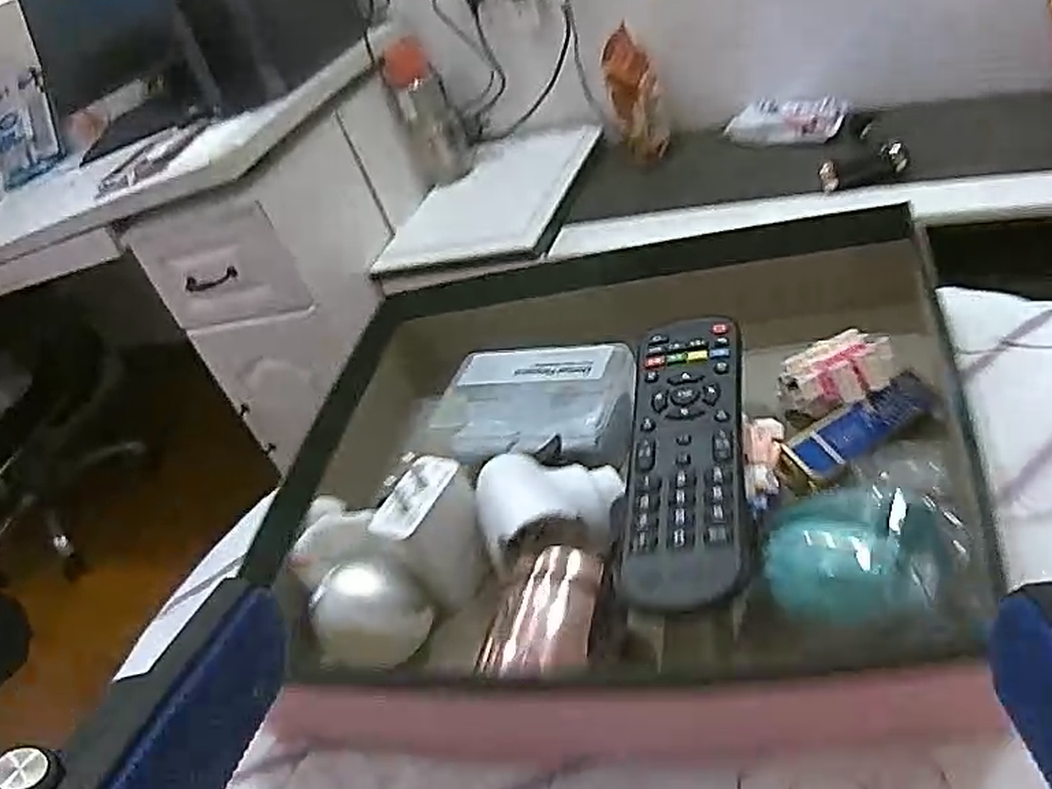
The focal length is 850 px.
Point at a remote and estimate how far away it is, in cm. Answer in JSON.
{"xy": [681, 461], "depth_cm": 30.5}
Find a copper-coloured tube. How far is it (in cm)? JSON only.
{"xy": [545, 613], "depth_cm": 26.8}
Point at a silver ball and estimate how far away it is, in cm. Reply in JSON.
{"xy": [363, 605], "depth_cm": 29.2}
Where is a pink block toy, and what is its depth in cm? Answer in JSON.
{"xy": [833, 364], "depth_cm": 32.7}
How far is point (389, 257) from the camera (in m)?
1.296
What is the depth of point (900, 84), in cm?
129.3
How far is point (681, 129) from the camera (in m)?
1.427
